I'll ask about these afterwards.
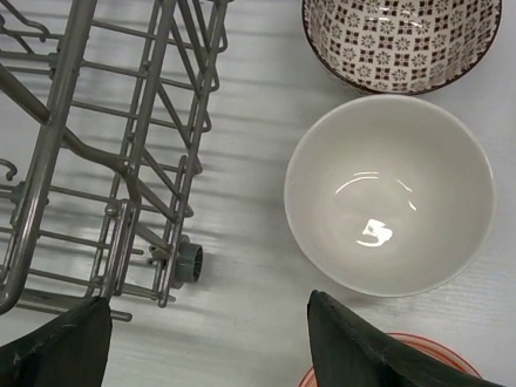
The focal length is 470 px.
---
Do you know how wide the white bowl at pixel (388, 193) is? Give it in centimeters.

11.4 cm

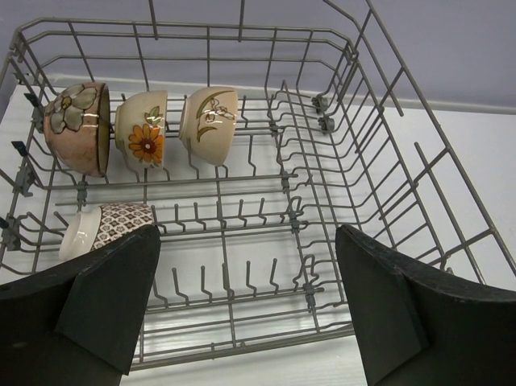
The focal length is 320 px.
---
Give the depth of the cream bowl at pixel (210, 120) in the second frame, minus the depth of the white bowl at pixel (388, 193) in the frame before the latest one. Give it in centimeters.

10.9 cm

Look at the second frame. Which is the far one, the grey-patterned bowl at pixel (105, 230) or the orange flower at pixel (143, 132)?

the orange flower

